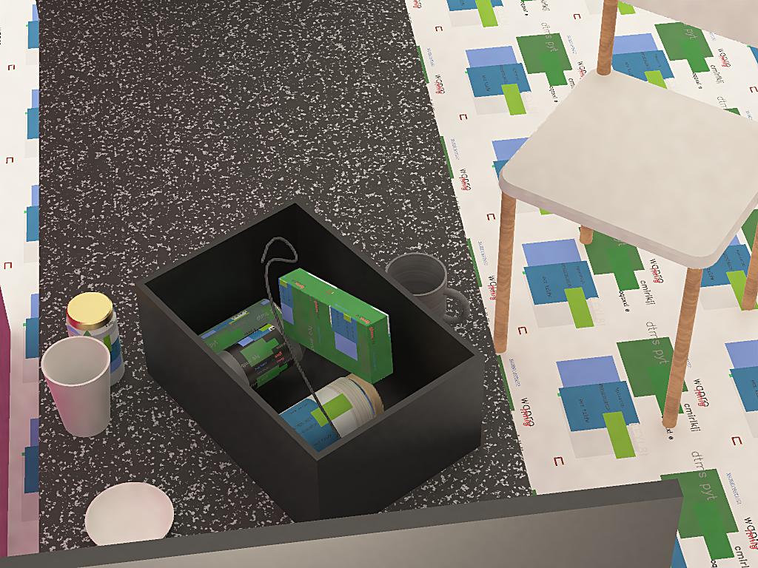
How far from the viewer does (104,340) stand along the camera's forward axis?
223.5cm

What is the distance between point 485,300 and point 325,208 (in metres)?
1.119

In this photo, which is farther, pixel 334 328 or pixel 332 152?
pixel 332 152

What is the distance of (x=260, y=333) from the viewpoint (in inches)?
88.12

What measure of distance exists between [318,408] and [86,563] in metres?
0.756

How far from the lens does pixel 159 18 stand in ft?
9.491

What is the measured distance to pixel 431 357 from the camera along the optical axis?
220.1 cm

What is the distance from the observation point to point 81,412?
2196 millimetres

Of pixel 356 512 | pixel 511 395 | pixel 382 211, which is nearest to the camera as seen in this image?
pixel 356 512

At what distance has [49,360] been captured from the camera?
7.224 feet

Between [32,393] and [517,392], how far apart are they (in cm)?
96.7

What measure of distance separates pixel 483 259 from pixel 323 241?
4.743 ft

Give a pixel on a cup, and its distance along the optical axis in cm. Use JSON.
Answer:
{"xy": [80, 383], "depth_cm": 225.7}

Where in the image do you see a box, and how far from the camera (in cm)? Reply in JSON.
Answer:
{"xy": [336, 325], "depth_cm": 213.1}

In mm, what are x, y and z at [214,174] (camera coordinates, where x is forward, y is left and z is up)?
(2609, 249, 166)

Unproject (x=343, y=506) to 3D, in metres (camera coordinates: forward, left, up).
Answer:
(2.084, 0.043, -0.269)

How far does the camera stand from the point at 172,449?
7.298 feet

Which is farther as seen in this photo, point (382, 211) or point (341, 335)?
point (382, 211)

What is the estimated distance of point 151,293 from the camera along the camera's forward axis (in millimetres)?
2186
